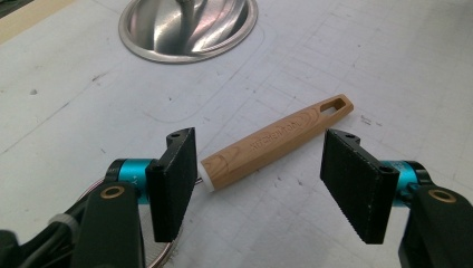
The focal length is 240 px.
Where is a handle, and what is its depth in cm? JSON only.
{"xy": [270, 143], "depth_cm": 16.0}
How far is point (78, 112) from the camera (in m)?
0.202
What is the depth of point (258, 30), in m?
0.244
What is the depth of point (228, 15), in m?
0.251
